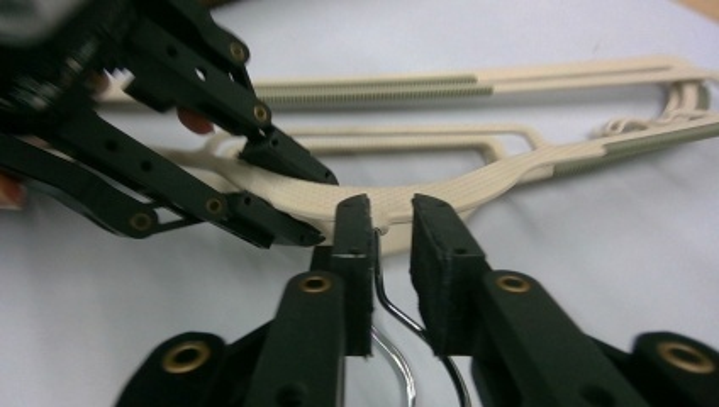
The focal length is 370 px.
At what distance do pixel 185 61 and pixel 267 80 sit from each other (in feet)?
0.422

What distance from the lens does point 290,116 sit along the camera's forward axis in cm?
22.9

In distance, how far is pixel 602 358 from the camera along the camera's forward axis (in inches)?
1.96

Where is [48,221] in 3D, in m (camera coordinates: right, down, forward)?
(-0.162, 0.010, 0.191)

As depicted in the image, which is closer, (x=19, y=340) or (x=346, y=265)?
(x=346, y=265)

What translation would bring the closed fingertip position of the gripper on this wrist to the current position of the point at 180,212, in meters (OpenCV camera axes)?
(-0.069, -0.003, 0.012)

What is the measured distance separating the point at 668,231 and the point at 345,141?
17.2 centimetres

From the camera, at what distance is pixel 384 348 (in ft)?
0.509

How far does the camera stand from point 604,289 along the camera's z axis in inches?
6.57

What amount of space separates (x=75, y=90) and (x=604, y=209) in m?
0.225

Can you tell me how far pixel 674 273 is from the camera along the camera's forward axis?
170 mm

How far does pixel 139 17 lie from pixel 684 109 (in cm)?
27.6

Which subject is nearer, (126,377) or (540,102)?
(126,377)

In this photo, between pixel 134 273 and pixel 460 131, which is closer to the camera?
pixel 134 273

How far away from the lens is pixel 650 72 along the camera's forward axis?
23.3cm

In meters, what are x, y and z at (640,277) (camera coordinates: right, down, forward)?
(0.130, 0.034, 0.170)

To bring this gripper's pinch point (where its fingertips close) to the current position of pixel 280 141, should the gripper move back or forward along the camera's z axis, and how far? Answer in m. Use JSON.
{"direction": "forward", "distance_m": 0.028}

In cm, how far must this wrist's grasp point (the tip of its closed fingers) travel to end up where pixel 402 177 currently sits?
9.4

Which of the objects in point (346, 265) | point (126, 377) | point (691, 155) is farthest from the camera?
point (691, 155)

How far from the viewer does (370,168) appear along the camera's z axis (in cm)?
20.6

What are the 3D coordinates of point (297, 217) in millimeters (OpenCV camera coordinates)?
(-24, 6, 142)

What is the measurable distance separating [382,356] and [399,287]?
3.1 centimetres

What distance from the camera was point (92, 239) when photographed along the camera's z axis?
18.5cm

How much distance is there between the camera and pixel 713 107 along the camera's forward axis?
21.8 centimetres

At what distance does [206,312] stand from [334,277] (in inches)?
4.62

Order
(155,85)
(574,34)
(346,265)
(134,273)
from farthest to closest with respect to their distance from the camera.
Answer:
(574,34) > (134,273) > (155,85) > (346,265)

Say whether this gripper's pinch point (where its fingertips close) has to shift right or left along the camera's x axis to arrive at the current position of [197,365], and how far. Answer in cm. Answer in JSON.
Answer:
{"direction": "left", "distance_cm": 3.3}
